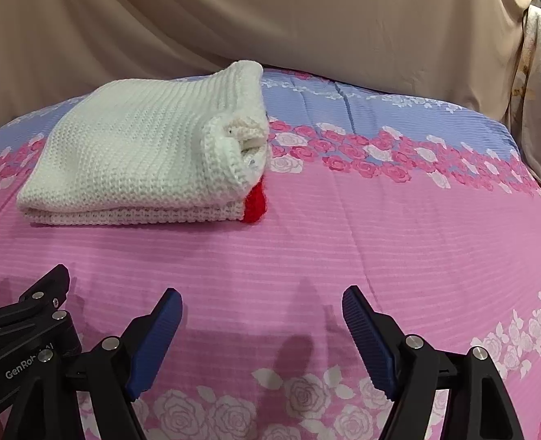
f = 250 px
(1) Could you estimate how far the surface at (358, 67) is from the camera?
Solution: That's 44.4 centimeters.
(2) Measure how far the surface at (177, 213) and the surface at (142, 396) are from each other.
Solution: About 12.4 centimeters, straight-line.
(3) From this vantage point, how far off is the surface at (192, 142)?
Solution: The surface at (192, 142) sits about 16.2 centimeters away.
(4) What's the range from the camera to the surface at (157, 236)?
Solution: Roughly 17.8 centimeters from the viewpoint.
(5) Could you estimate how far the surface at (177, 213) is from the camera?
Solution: I'd estimate 17.4 centimeters.
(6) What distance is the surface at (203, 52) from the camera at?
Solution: That's 45.6 centimeters.
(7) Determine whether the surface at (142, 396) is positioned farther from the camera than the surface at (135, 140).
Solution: No.
